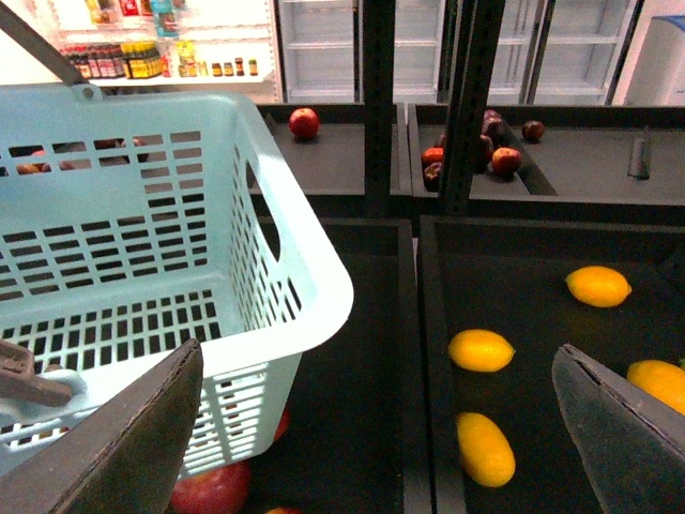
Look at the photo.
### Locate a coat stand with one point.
Can't see any coat stand.

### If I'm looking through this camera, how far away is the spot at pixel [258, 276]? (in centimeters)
34.6 cm.

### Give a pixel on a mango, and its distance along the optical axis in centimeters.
[485, 448], 46.1 cm

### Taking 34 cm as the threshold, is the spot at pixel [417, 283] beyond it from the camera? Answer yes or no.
Yes.

